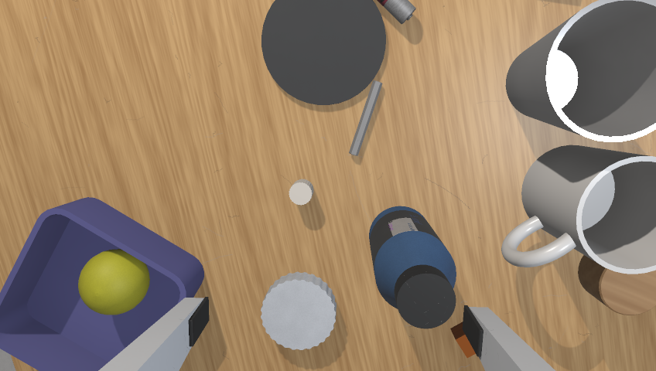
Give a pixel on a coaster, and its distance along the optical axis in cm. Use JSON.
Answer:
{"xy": [323, 48], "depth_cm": 32.3}

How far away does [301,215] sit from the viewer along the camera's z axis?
0.35 m

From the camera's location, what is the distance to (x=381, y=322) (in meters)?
0.36

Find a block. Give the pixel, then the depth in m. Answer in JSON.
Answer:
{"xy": [462, 340], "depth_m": 0.340}

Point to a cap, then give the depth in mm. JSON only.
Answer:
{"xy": [301, 192], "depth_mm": 328}

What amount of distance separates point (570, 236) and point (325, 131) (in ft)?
0.58

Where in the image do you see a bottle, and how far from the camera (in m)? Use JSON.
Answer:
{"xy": [412, 267], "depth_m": 0.236}

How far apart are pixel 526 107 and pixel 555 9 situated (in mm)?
83

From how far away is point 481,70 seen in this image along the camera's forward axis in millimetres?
324

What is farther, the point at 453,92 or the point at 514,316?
the point at 514,316

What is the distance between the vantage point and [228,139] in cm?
34.1

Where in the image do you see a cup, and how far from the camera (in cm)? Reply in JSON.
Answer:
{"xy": [592, 73], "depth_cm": 30.1}

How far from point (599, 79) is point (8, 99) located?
1.408 feet

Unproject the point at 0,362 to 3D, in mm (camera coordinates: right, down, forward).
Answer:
(-786, 424, 1070)

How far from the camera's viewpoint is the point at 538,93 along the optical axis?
0.25m

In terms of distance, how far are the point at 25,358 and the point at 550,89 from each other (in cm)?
40.0

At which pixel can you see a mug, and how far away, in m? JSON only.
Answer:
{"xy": [605, 210], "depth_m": 0.332}

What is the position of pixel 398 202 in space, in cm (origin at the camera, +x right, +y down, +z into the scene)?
(5.4, 1.3, 34.3)

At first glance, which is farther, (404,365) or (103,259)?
(404,365)

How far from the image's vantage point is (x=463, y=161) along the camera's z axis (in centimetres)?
33.5

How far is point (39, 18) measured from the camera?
13.09 inches

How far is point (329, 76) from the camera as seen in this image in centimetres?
32.6

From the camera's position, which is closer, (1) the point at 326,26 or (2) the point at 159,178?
(1) the point at 326,26
